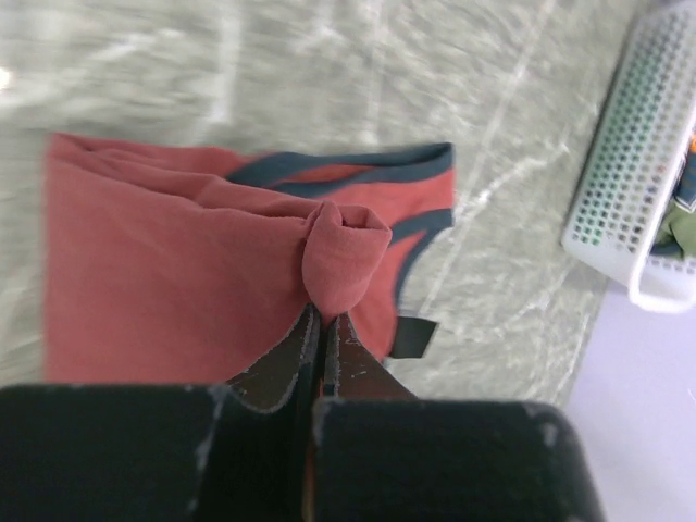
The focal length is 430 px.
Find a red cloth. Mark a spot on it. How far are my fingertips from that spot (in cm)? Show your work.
Where the fingertips would meet: at (329, 314), depth ≈ 14.9 cm
Red cloth: at (182, 271), depth ≈ 19.4 cm
Ahead = object depth - fingertip depth = 19.4 - 14.9 = 4.5 cm
Right of the fingertips ≈ -6.9 cm
Down from the fingertips ≈ -1.4 cm
Total distance = sqrt(ahead^2 + right^2 + down^2) = sqrt(4.5^2 + (-6.9)^2 + (-1.4)^2) = 8.4 cm
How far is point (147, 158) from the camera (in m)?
0.216
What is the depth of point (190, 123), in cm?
23.8
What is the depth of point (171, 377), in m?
0.202
